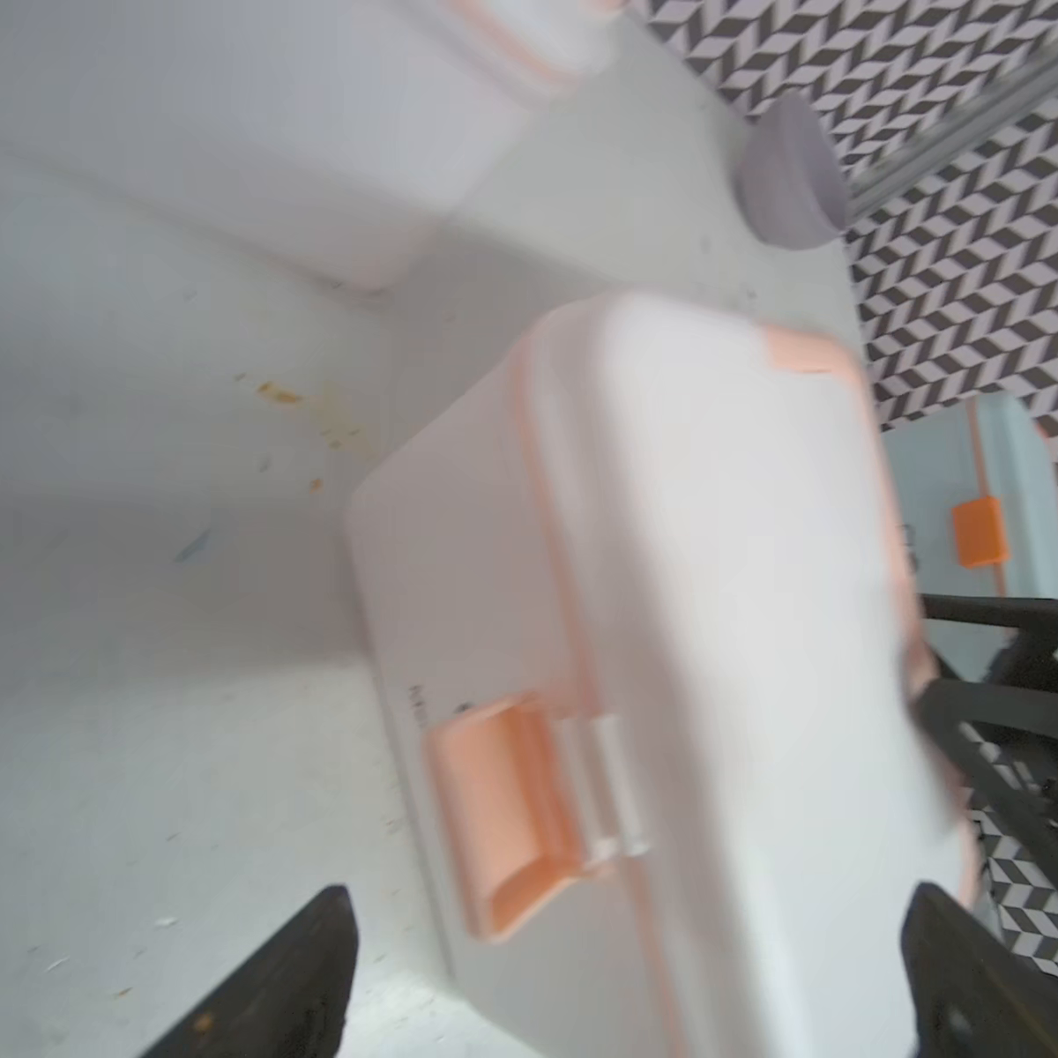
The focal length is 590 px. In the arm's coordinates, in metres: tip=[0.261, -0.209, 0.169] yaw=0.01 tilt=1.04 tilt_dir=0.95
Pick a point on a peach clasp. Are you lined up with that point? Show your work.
Peach clasp: at (507, 817)
Going straight down, the gripper lands at: (270, 824)
Offset right in the picture ≈ 0.016 m
Offset up in the picture ≈ 0.007 m
Picture right, in the arm's axes = (cos(yaw), sin(yaw)) = (cos(0.01), sin(0.01)) = (1.000, 0.010)
Picture up, in the arm's axes = (-sin(yaw), cos(yaw)) = (-0.010, 1.000)
Move = offset right * picture right + offset up * picture up = 0.016 * (1.000, 0.010) + 0.007 * (-0.010, 1.000) = (0.016, 0.007) m
New position = tip + move = (0.261, -0.209) + (0.016, 0.007) = (0.277, -0.202) m
Length of the move = sqrt(0.016^2 + 0.007^2) = 0.017 m
Lined up (within 0.02 m)? 0.017 < 0.02, so yes
